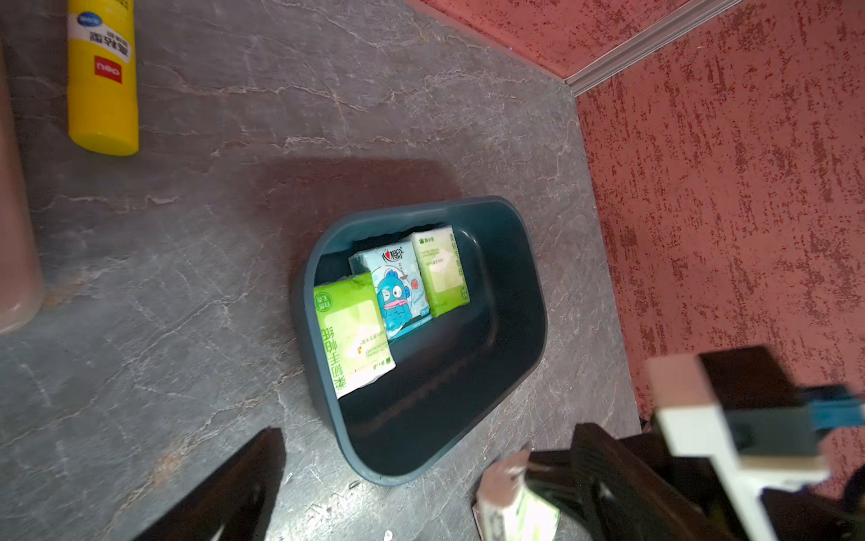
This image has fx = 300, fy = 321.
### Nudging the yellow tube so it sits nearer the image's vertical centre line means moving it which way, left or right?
right

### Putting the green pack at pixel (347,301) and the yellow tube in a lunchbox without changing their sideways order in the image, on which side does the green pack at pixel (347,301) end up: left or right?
right

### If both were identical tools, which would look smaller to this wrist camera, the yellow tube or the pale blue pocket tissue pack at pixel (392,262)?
the pale blue pocket tissue pack

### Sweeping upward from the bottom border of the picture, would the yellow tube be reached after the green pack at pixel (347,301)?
yes

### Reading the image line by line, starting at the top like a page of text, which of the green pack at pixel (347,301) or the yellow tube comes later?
the green pack

